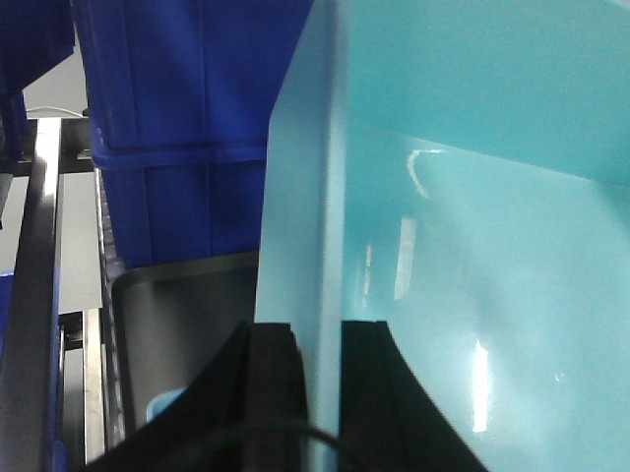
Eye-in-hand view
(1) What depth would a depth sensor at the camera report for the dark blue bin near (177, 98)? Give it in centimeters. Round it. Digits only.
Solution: 48
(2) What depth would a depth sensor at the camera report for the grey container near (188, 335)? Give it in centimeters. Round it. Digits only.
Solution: 52
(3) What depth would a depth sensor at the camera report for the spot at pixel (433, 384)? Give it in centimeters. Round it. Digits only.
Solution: 21
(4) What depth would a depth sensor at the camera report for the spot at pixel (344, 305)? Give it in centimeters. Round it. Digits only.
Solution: 23
